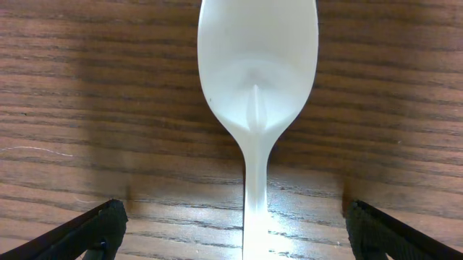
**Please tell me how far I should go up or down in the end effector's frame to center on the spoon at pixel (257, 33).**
up: 6.7 cm

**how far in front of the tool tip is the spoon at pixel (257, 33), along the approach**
1.0 cm

